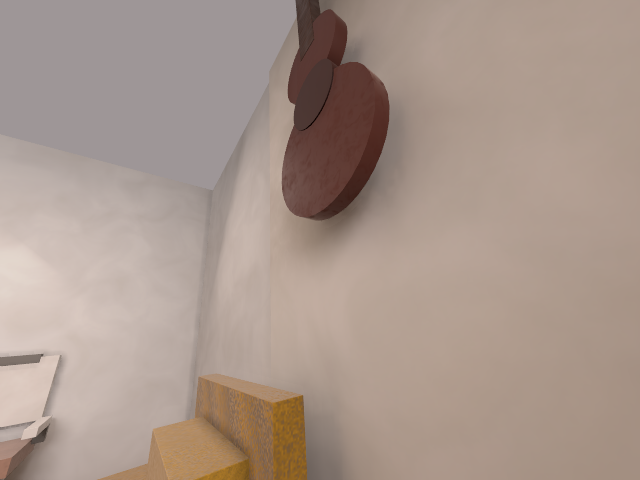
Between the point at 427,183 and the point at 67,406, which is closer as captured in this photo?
the point at 427,183

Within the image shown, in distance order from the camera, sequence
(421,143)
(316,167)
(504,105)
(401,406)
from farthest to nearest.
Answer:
(316,167)
(421,143)
(401,406)
(504,105)

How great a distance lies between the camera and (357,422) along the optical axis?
0.568m

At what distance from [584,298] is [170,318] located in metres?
2.903

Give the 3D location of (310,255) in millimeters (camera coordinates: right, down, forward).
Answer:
(-34, 56, 849)

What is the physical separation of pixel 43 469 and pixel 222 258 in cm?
186.7

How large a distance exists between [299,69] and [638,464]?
3.845 feet

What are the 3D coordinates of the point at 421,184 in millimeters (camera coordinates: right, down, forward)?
(230, -126, 532)

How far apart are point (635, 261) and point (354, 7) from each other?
1.105 m

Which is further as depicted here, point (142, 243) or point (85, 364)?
point (142, 243)

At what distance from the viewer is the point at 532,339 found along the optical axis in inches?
13.53

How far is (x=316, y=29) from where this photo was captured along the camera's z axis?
820 mm

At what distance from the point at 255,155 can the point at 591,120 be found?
1.857 m

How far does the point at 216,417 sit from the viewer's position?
0.789m

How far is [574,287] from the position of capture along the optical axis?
12.54 inches

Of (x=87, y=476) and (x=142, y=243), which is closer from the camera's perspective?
(x=87, y=476)

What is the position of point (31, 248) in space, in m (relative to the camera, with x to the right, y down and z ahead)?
(-2.455, 0.072, 1.992)

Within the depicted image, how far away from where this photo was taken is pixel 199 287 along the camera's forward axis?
2.657 metres

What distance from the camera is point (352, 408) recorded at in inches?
23.11

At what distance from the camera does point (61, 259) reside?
2.076 metres

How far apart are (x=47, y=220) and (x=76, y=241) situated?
0.278 m

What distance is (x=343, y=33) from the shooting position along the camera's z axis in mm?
734

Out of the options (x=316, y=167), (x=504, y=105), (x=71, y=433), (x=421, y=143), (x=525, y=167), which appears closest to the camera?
(x=525, y=167)
